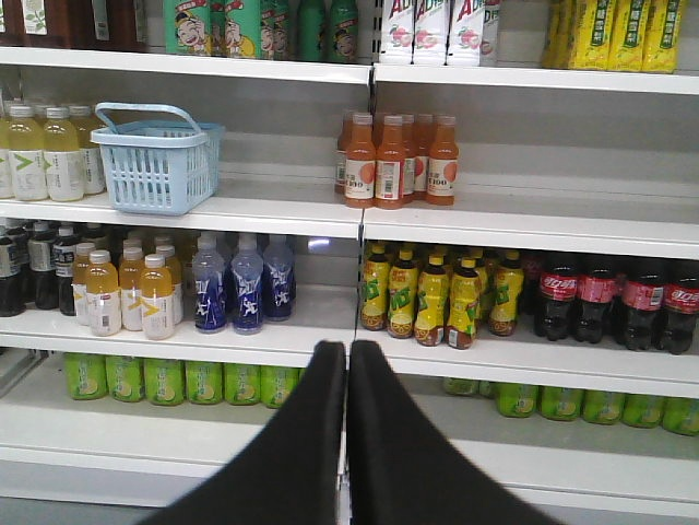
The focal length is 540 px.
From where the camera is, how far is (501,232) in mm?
1050

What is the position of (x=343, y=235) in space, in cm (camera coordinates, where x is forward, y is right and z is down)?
(107.1, -0.8, -2.1)

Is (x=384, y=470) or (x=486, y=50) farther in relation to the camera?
(x=486, y=50)

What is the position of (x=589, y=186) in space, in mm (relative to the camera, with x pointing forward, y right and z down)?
(1355, 600, -148)

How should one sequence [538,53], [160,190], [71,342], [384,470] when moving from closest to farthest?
[384,470] → [160,190] → [71,342] → [538,53]

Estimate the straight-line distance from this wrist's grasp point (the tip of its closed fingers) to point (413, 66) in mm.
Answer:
916

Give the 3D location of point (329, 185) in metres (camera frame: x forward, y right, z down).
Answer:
(1.368, -0.045, -0.153)

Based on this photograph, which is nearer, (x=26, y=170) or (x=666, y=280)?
(x=26, y=170)

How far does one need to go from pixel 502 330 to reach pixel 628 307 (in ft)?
0.897

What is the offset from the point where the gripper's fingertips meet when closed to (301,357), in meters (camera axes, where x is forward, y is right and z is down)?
(1.046, -0.097, 0.208)

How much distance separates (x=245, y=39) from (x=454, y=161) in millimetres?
508

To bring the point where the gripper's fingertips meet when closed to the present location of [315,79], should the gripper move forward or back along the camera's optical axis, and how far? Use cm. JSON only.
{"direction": "forward", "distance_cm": 85.9}

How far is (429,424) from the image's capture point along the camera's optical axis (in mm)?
83

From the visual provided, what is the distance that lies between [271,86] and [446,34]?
0.477 meters

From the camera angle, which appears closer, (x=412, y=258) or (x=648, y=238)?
(x=648, y=238)

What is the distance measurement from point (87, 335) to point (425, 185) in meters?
0.820

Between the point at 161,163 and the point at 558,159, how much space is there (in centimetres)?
92.9

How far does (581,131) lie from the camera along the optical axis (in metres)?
1.319

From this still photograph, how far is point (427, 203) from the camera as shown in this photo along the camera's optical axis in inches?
48.57

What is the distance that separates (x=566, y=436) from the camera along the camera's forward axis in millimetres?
1326

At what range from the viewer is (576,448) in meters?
1.285

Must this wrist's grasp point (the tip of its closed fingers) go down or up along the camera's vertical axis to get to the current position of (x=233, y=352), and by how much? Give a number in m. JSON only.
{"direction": "down", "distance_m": 0.199}

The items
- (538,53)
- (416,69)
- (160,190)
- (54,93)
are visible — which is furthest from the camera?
(54,93)

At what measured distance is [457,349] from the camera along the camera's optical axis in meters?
1.200

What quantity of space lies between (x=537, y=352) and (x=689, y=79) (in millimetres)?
610

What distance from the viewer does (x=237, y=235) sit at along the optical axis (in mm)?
1249

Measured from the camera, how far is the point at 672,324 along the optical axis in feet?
3.941
